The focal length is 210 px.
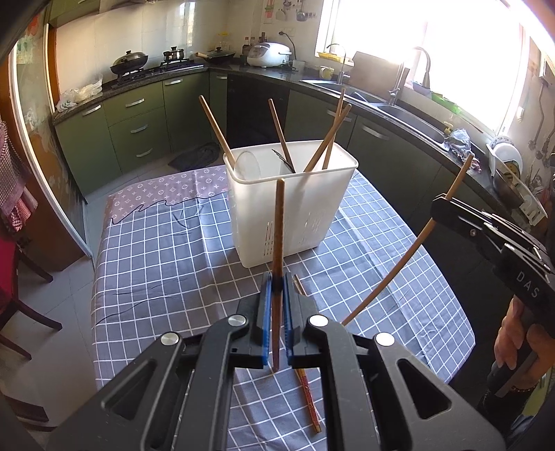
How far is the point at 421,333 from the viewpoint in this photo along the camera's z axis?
0.243 metres

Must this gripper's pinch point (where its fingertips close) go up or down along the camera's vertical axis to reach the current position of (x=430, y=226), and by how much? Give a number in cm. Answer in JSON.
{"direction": "up", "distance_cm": 3.5}

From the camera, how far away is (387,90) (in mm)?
954

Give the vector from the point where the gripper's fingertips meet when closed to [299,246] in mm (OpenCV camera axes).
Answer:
(34, -8, 175)

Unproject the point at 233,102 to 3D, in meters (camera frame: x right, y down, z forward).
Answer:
(-0.299, -0.881, 1.308)

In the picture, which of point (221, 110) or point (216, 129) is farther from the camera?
point (221, 110)

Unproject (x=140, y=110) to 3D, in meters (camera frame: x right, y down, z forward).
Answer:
(-0.976, -0.846, 1.139)

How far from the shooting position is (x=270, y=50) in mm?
1130

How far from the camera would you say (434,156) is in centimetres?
58.7

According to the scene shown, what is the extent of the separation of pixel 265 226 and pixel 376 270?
0.669ft

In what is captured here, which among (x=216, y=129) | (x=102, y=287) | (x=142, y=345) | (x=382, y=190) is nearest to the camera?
(x=216, y=129)

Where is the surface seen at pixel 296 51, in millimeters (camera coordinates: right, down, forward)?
(162, -1394, 1258)

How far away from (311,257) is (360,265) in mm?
82

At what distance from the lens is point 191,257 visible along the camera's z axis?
11.82 inches

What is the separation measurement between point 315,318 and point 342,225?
313 millimetres

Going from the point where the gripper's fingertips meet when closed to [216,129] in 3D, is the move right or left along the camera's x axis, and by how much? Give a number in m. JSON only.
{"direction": "left", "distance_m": 0.056}

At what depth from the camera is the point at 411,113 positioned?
0.890 meters

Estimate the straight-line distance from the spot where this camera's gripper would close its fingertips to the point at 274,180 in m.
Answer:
0.095

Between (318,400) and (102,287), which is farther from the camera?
(102,287)

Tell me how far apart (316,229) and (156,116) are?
63.48 inches

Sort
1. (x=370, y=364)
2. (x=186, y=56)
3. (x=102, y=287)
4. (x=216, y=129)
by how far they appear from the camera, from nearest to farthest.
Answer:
(x=370, y=364) → (x=216, y=129) → (x=102, y=287) → (x=186, y=56)

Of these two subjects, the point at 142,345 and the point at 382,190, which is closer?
the point at 142,345

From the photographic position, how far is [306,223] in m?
0.265

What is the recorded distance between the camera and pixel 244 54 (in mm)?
1377

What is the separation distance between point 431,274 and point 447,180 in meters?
0.507

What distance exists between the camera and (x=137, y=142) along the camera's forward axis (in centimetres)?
129.9

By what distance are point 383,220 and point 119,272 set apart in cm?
49.0
